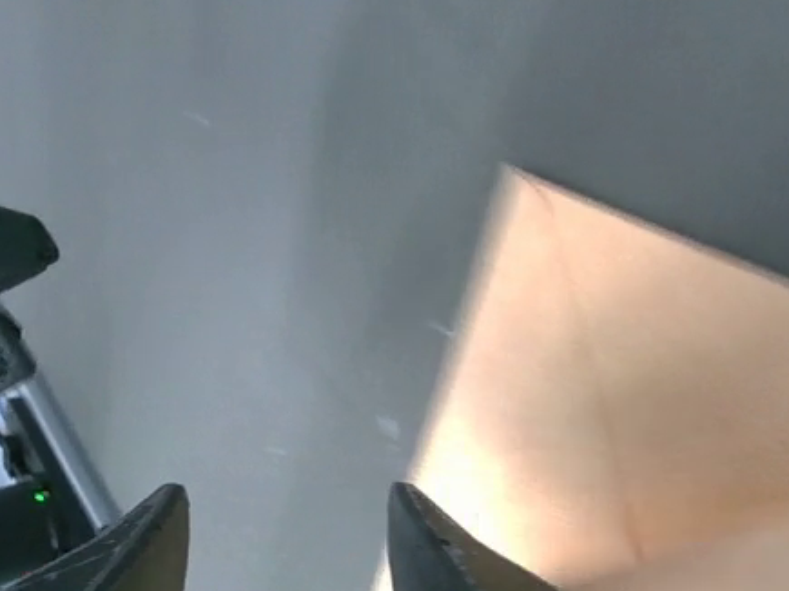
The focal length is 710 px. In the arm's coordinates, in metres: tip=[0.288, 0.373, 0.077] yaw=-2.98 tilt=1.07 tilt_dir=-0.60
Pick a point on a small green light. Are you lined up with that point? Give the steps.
Small green light: at (42, 494)
Going straight down, the gripper lands at: (465, 453)
Error right in the picture ≈ -0.336 m
Error up in the picture ≈ -0.109 m
Picture right, in the arm's axes = (cos(yaw), sin(yaw)) = (cos(-2.98), sin(-2.98)) = (-0.987, -0.161)
Picture up, in the arm's axes = (-sin(yaw), cos(yaw)) = (0.161, -0.987)
Move = error right × picture right + error up × picture up = -0.336 × (-0.987, -0.161) + (-0.109) × (0.161, -0.987) = (0.314, 0.162) m
Goal = tip + move = (0.288, 0.373) + (0.314, 0.162) = (0.602, 0.535) m
Distance to move = √(0.314² + 0.162²) = 0.353 m
Lined up (within 0.02 m)? 0.353 ≥ 0.02, so no
